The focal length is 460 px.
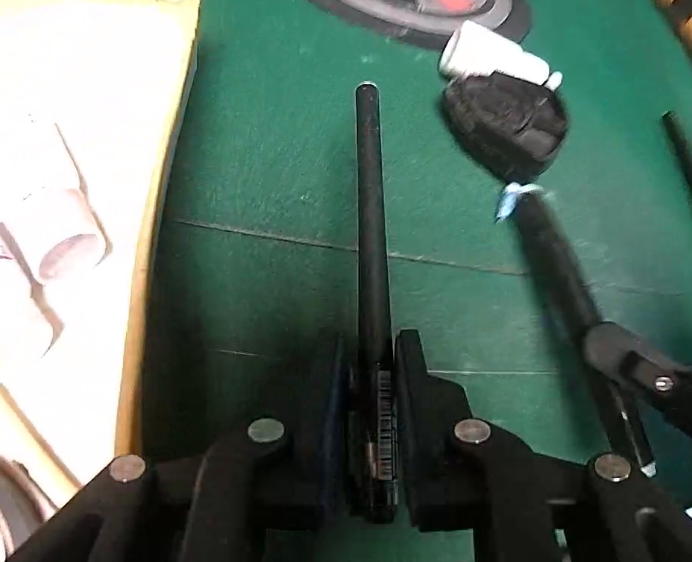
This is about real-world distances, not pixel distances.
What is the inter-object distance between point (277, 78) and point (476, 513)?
20.4cm

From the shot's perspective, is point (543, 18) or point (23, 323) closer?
point (23, 323)

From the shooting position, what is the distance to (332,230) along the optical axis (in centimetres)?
18.7

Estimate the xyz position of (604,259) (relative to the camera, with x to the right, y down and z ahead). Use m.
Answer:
(0.142, -0.008, 0.225)

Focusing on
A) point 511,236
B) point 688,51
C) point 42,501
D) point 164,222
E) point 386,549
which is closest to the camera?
point 42,501

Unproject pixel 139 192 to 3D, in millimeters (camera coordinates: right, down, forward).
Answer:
(-79, -31, 159)

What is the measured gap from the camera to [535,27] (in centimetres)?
29.8

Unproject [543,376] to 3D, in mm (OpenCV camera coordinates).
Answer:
(87, 44, 189)

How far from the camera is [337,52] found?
22.6cm

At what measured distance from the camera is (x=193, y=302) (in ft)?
0.527

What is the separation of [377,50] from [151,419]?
0.217 m

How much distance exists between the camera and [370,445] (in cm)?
10.7

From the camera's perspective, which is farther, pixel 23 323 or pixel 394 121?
pixel 394 121

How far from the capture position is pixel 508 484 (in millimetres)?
66

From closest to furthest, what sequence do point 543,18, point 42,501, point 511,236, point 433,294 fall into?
point 42,501, point 433,294, point 511,236, point 543,18

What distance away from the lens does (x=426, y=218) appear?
0.202 m

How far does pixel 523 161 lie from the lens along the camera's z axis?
7.99 inches

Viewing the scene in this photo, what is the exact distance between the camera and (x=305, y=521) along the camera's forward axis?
2.69 inches

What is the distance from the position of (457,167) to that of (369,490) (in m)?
0.163

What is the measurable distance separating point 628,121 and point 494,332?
22.8 centimetres

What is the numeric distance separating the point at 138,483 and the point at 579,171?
0.882 feet

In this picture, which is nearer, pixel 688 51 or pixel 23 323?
pixel 23 323

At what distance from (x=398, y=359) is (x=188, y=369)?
80 mm
